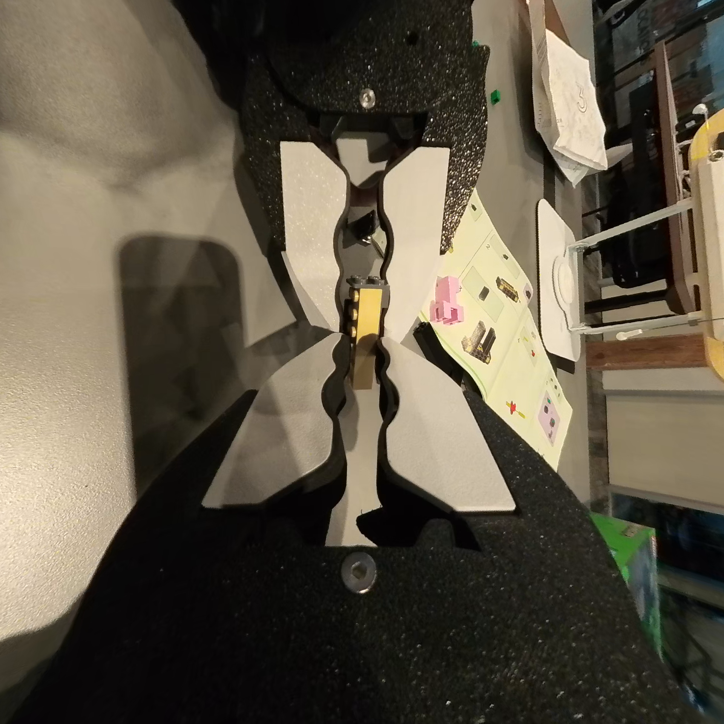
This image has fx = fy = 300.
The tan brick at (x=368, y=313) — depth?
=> About 5.2 inches from the camera.
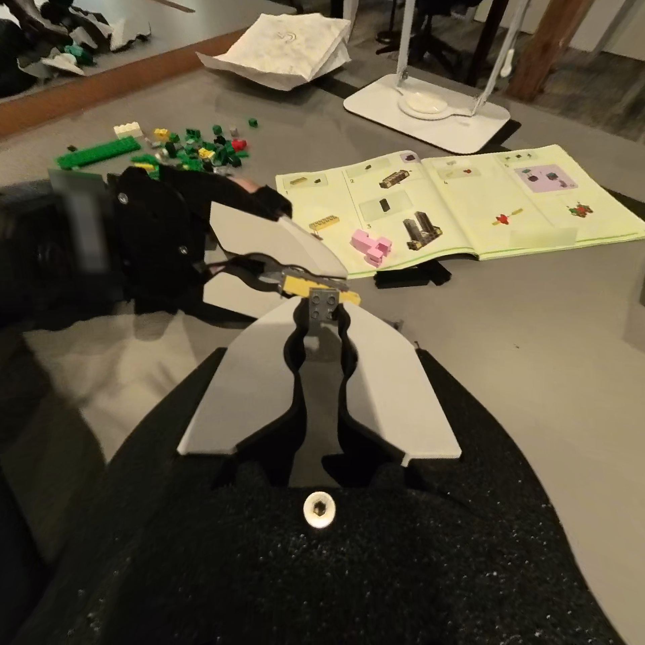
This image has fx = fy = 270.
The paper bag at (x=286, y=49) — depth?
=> About 16.7 inches from the camera.
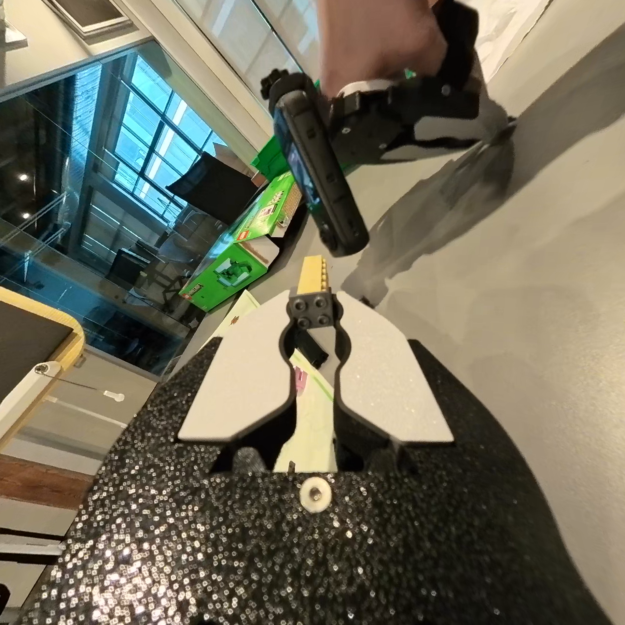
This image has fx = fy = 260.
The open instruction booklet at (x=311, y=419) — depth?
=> About 7.6 inches from the camera.
